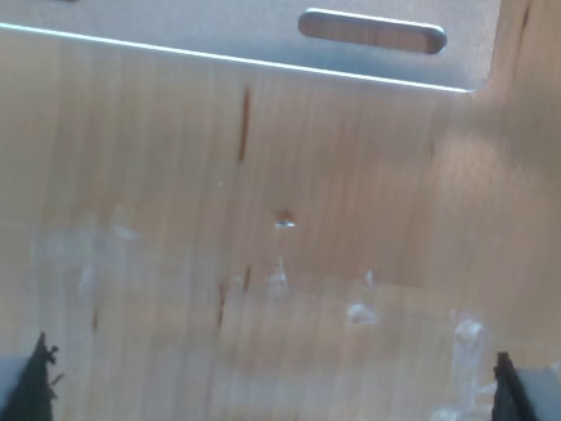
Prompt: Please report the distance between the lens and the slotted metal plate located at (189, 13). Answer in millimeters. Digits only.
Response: 162

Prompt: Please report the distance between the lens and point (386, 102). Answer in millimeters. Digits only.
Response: 171

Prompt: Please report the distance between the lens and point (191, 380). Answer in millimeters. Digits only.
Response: 179

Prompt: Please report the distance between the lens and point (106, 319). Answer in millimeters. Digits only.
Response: 177

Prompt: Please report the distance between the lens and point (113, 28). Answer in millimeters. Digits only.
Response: 163

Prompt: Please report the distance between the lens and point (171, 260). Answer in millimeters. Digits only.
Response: 175

